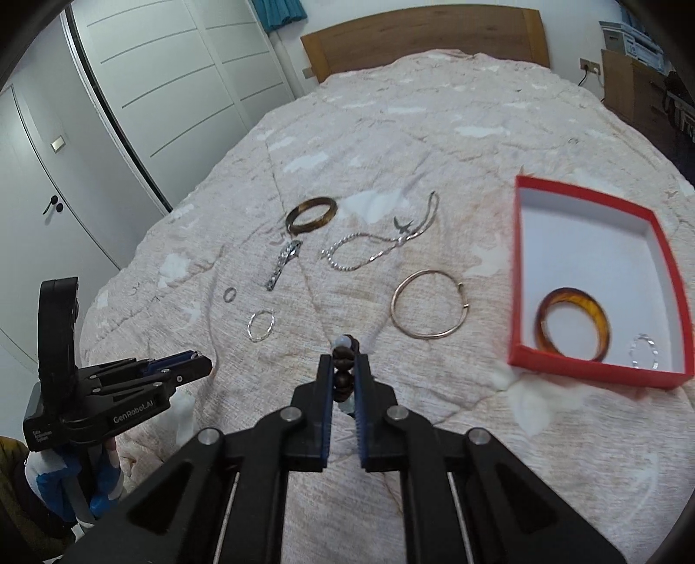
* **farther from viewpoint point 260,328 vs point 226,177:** point 226,177
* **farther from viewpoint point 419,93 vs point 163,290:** point 419,93
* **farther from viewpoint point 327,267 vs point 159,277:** point 159,277
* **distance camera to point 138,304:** 393 mm
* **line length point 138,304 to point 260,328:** 320 mm
